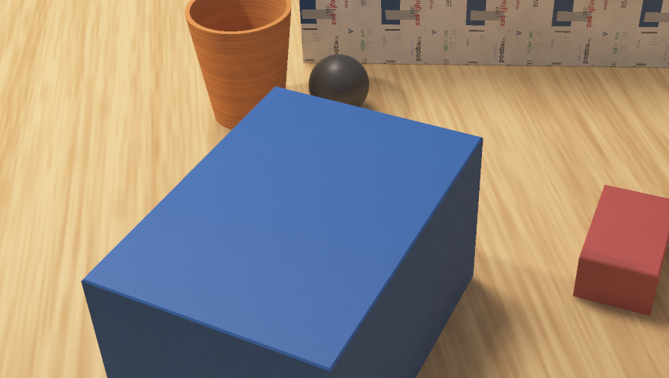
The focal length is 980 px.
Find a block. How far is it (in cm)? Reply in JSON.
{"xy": [624, 250], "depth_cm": 49.2}
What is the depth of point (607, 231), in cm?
50.5
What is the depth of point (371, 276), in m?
0.393
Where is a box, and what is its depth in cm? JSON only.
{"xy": [297, 250], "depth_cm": 40.6}
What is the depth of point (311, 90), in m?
0.632
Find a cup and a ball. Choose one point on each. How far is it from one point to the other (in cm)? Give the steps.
Cup: at (241, 53), depth ~ 59.2 cm
Ball: at (339, 80), depth ~ 62.0 cm
Difference across the image ~ 6.1 cm
Depth difference = 62.0 - 59.2 = 2.8 cm
Total distance = sqrt(difference across the image**2 + depth difference**2) = sqrt(6.1**2 + 2.8**2) = 6.7 cm
